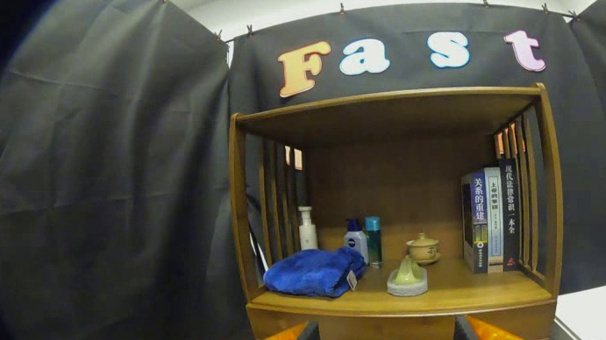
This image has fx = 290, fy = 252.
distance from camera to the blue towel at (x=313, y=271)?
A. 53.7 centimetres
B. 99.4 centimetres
A
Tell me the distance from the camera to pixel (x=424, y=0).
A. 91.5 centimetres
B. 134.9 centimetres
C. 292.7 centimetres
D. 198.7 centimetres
B
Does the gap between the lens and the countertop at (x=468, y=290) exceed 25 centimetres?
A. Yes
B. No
A
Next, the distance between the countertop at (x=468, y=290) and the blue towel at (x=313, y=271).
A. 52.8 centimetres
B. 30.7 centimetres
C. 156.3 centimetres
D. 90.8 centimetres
B
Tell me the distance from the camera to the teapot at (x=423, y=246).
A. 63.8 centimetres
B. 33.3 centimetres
A
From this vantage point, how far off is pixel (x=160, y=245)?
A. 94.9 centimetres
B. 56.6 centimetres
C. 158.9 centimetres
A
